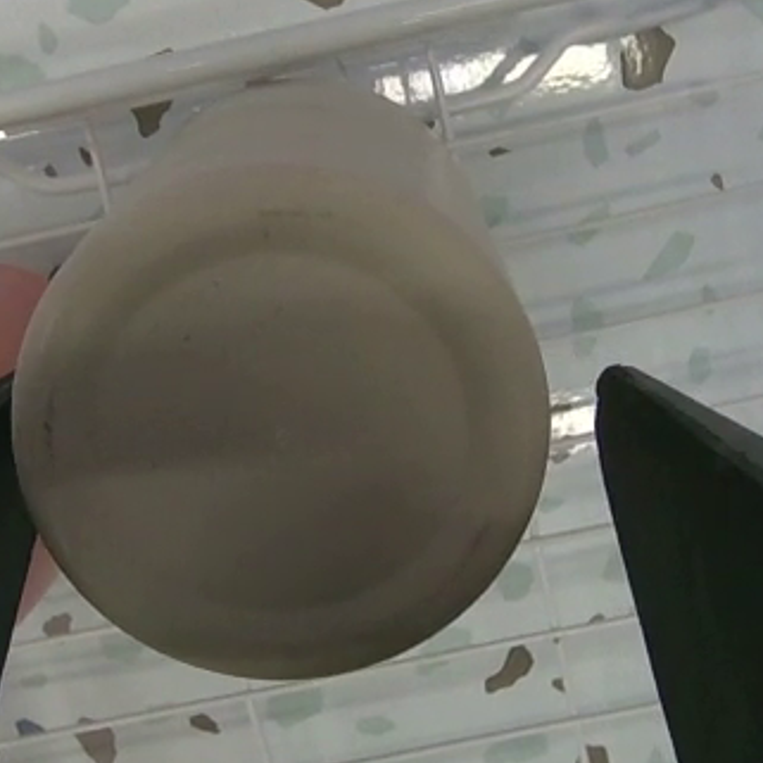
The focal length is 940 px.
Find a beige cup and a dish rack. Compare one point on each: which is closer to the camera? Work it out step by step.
Beige cup: pixel (279, 395), depth ≈ 10.2 cm
Dish rack: pixel (676, 250), depth ≈ 27.5 cm
Comparison: 10.2 < 27.5
Closer: beige cup
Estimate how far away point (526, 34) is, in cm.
26.5
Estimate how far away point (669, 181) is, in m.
0.272
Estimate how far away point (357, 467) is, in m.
0.104
